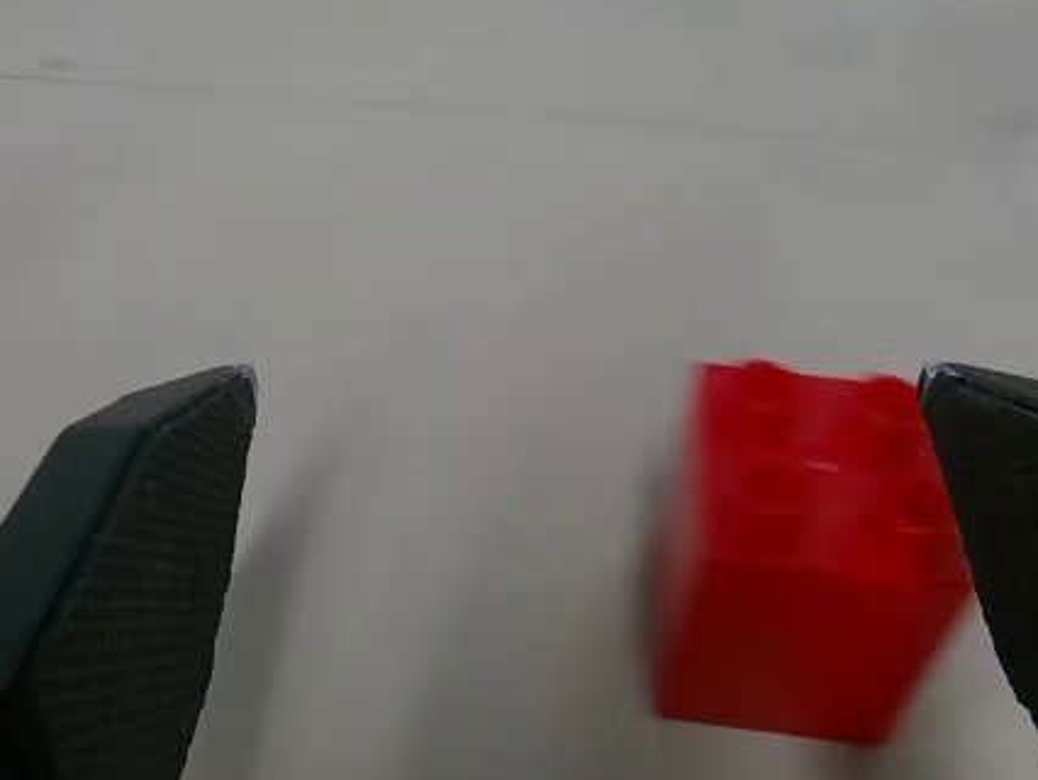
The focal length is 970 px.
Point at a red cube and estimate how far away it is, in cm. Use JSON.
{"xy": [800, 542], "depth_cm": 10.0}
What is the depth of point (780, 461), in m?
0.107
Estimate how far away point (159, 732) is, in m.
0.073
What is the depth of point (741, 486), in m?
0.105
